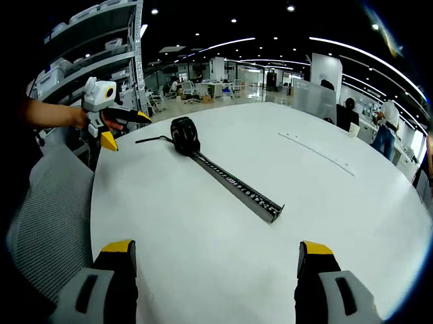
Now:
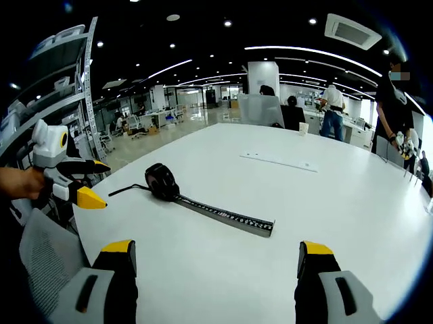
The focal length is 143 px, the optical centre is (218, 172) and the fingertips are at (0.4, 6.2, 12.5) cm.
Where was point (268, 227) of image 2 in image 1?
[273, 211]
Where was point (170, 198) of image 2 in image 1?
[188, 152]
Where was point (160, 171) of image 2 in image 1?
[183, 123]
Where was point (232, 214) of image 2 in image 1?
[240, 183]
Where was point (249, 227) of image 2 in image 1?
[254, 203]
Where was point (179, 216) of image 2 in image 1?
[189, 171]
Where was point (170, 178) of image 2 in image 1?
[191, 132]
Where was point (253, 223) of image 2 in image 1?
[259, 200]
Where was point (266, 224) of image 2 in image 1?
[272, 206]
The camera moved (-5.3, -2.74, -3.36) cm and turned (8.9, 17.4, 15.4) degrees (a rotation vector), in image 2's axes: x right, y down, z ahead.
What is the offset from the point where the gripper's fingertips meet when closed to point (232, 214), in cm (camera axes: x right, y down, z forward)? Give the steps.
Match in image 1: (240, 183)
Lens distortion: small
Corrected for the turn = (240, 183) rotated by (-8.9, -17.4, -15.4) degrees = (202, 205)
Disparity in x = 202 − 232 = -30 px
Pixels from centre = 202 − 218 = -16 px
Depth = (focal length × move right − pixels from centre × move ahead) ÷ disparity = (143 × (-5.3) − (-16) × (-3.36)) ÷ (-30) = (-757.9 − 53.76) ÷ (-30) = -811.66 ÷ (-30) = 27.1 cm
Right of the camera ≈ 2.8 cm
Down from the camera ≈ 8.3 cm
Offset = (right, down, depth) − fingertips = (2.8, 8.3, 27.1) − (0.4, 6.2, 12.5) = (2.4, 2.1, 14.6) cm
Between the fingers? no
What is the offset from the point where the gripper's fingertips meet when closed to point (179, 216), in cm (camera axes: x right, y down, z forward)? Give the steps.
Match in image 1: (189, 171)
Lens distortion: small
Corrected for the turn = (189, 171) rotated by (-8.9, -17.4, -15.4) degrees = (143, 210)
Disparity in x = 143 − 179 = -36 px
Pixels from centre = 143 − 218 = -75 px
Depth = (focal length × move right − pixels from centre × move ahead) ÷ disparity = (143 × (-5.3) − (-75) × (-3.36)) ÷ (-36) = (-757.9 − 252) ÷ (-36) = -1009.9 ÷ (-36) = 28.1 cm
Right of the camera ≈ -8.0 cm
Down from the camera ≈ 9.1 cm
Offset = (right, down, depth) − fingertips = (-8.0, 9.1, 28.1) − (0.4, 6.2, 12.5) = (-8.4, 2.9, 15.6) cm
Between the fingers? no
